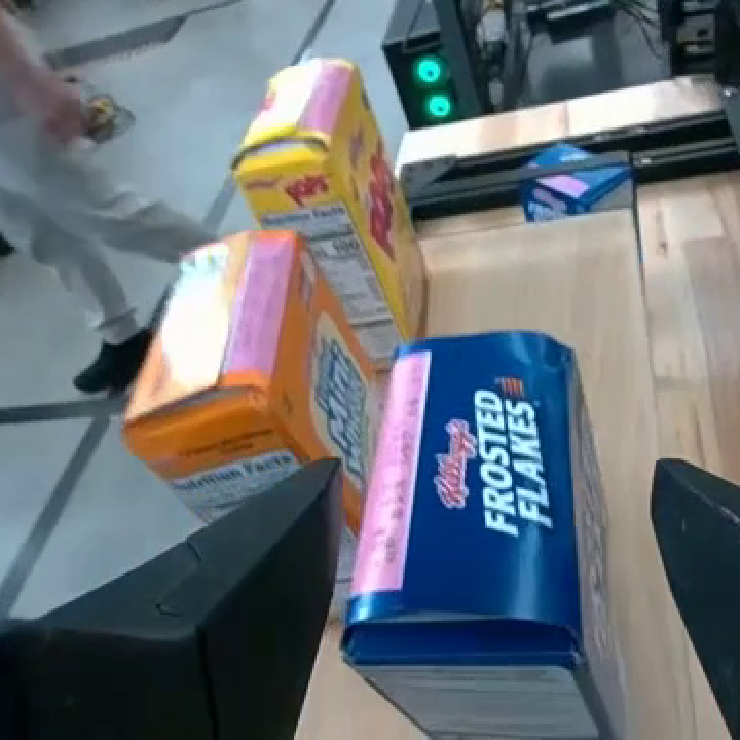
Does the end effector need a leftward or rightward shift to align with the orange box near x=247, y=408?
left
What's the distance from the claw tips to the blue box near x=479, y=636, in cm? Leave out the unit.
2.3
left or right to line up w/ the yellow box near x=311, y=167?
left
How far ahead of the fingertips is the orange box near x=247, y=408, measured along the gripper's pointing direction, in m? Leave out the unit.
0.051
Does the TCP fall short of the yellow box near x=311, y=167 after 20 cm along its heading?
No.
